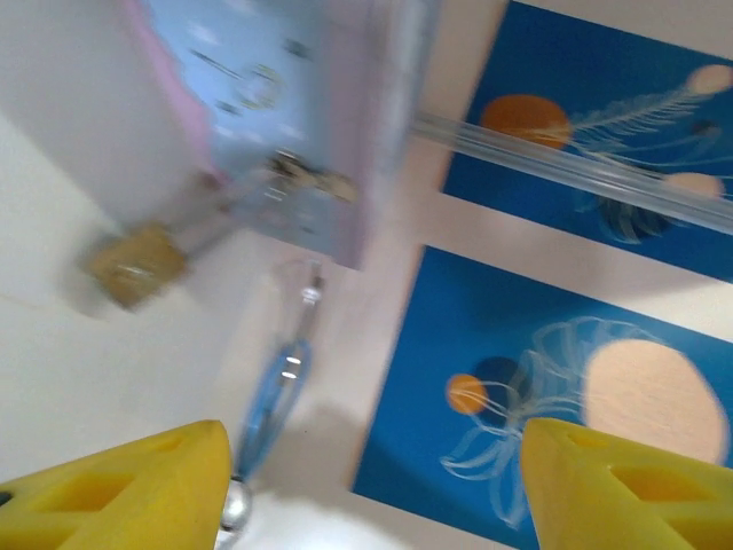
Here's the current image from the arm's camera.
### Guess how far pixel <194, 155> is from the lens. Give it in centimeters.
18.5

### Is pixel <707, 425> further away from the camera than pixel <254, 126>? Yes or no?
Yes.

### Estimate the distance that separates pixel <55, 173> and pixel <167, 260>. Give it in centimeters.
4.2

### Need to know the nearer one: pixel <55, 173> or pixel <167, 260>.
pixel <55, 173>

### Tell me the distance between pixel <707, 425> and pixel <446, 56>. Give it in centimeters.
73.0

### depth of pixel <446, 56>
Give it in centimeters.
72.2

